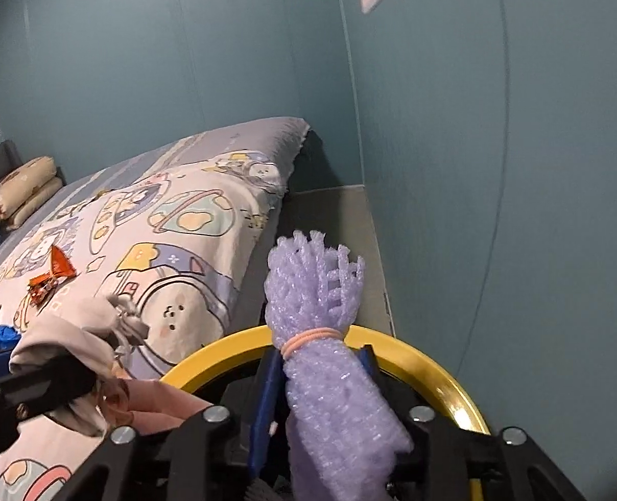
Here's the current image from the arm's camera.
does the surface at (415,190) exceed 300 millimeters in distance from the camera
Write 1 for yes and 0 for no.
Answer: 1
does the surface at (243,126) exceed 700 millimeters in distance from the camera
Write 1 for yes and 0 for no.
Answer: 1
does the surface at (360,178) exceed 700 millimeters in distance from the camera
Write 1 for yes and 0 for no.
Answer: 1
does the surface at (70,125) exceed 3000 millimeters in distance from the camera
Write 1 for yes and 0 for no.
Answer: 0
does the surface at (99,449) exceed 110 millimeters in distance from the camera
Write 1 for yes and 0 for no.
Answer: 0
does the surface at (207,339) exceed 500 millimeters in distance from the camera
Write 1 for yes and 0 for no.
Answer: 0
